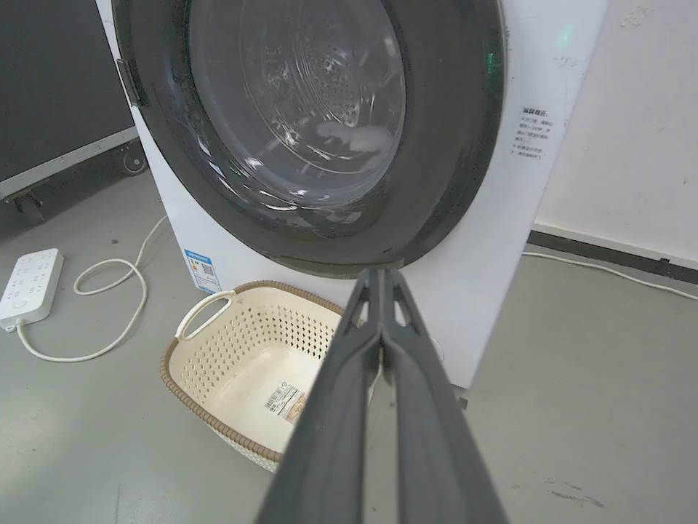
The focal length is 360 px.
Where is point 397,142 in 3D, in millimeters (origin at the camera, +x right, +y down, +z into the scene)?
(55, -138, 405)

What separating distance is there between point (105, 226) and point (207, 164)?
74.8 centimetres

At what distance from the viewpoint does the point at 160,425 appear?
0.602m

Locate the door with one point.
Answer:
(447, 145)

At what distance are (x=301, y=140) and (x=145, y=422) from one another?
526 millimetres

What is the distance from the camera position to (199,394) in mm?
602

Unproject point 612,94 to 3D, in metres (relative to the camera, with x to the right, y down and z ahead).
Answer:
(0.555, -0.353, 0.697)

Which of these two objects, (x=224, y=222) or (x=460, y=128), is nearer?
(x=460, y=128)

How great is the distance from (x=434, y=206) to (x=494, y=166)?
0.246 ft

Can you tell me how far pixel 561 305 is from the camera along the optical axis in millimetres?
791

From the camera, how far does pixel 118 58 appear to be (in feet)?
1.608

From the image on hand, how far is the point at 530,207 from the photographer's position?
14.58 inches

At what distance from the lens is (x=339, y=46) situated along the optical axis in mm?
402

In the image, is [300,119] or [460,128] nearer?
[460,128]

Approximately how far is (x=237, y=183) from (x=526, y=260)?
74.7cm

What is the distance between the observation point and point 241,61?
0.474m

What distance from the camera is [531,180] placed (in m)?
0.354

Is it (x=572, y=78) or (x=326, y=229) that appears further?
(x=326, y=229)
